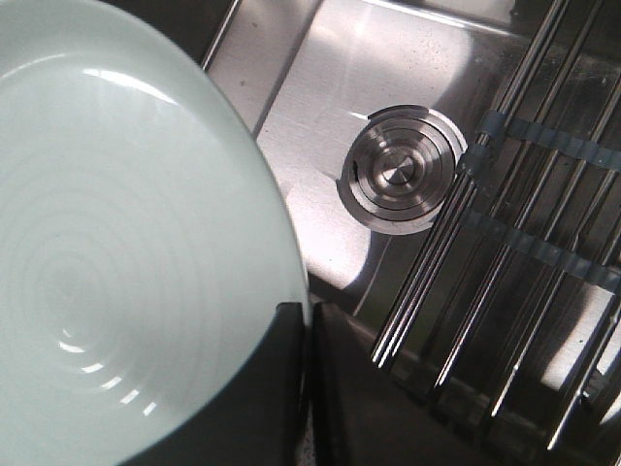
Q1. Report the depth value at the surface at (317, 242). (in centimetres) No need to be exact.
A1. 52 centimetres, roughly.

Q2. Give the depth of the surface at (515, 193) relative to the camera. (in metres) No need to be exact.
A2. 0.37 metres or so.

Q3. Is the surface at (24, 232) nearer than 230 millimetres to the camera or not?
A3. Yes

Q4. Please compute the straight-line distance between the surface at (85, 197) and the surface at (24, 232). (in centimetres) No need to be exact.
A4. 3 centimetres

